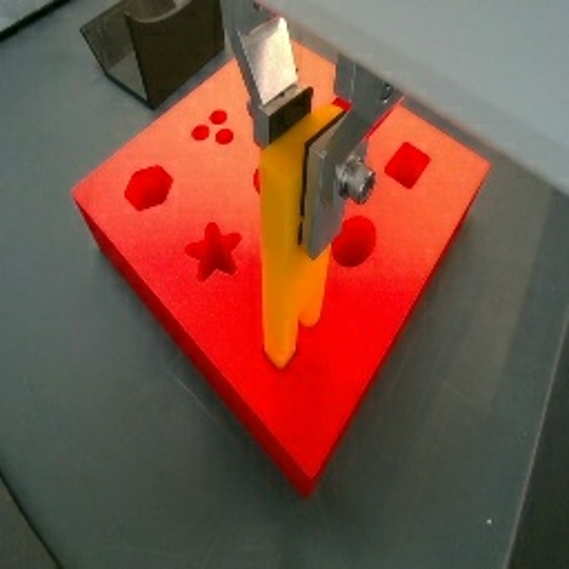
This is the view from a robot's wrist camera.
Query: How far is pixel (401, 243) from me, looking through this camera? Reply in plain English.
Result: The estimated depth of pixel (401, 243) from the camera is 9.3 in.
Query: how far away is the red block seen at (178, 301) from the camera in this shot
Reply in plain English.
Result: The red block seen at (178, 301) has a depth from the camera of 8.6 in.
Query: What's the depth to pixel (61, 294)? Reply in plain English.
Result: Pixel (61, 294) is at a depth of 10.9 in.
